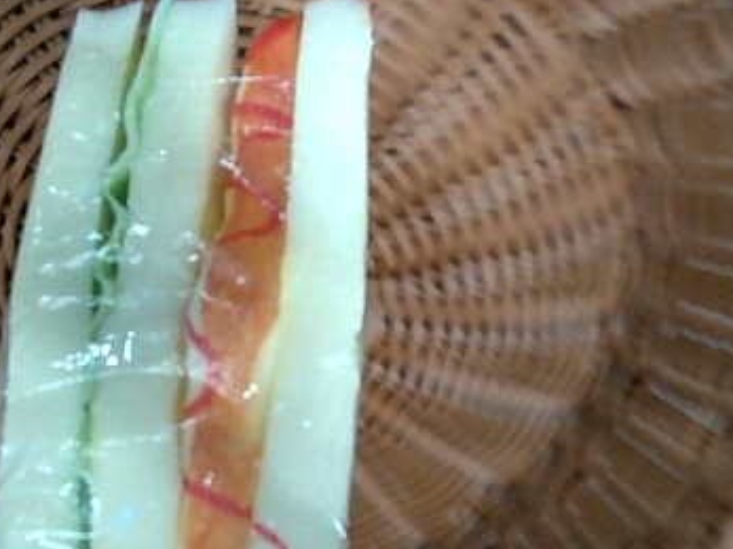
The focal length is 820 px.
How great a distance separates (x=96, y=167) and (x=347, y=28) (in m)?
0.047

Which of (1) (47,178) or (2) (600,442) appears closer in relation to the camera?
(1) (47,178)

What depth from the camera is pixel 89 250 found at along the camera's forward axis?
11.8cm

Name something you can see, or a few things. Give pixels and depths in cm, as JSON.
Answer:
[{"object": "basket", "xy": [617, 197], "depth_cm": 21.2}, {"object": "wrapped sandwich", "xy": [184, 408], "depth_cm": 10.9}]

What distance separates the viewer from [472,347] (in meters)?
0.229

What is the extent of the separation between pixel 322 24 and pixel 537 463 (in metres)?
0.160

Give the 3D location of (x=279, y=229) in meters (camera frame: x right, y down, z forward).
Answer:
(-0.013, -0.007, 0.121)

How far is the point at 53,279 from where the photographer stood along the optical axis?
0.116m

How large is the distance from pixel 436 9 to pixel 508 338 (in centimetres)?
9.0

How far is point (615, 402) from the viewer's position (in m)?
0.233

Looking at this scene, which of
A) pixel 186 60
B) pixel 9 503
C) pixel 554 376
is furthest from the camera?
pixel 554 376

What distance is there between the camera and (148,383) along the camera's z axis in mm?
110

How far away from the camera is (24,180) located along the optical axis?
0.666ft

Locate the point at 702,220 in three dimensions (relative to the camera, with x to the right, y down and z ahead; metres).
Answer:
(0.077, -0.012, 0.199)

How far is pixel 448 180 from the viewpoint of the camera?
0.207m

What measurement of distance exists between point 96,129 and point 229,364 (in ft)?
0.149

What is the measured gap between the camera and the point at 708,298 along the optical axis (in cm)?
20.4

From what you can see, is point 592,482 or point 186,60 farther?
point 592,482
